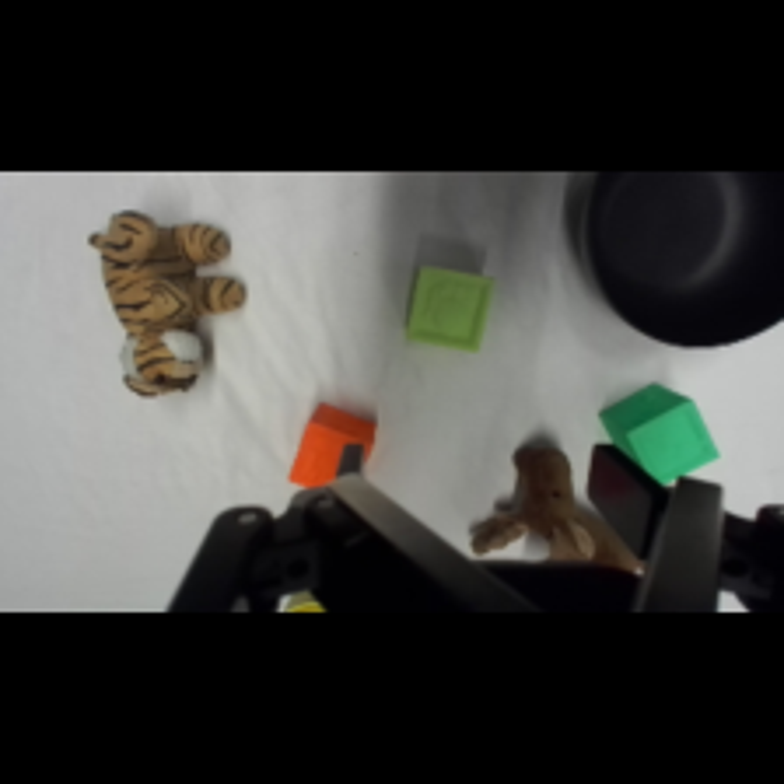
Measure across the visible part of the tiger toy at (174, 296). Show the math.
Real span ≈ 11.8 cm
Opposite edges: (155, 221), (195, 377)
Span in the image = sqrt((195 - 155)^2 + (377 - 221)^2) = 161 px
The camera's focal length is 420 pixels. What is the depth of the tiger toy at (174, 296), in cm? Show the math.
Depth = focal length * real span / span in the image = 420 * 11.8 / 161 = 30.8 cm
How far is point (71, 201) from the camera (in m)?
0.342
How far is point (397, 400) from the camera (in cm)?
38.0
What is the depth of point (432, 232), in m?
0.343
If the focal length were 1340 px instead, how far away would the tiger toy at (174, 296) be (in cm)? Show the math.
Depth = focal length * real span / span in the image = 1340 * 11.8 / 161 = 98.2 cm
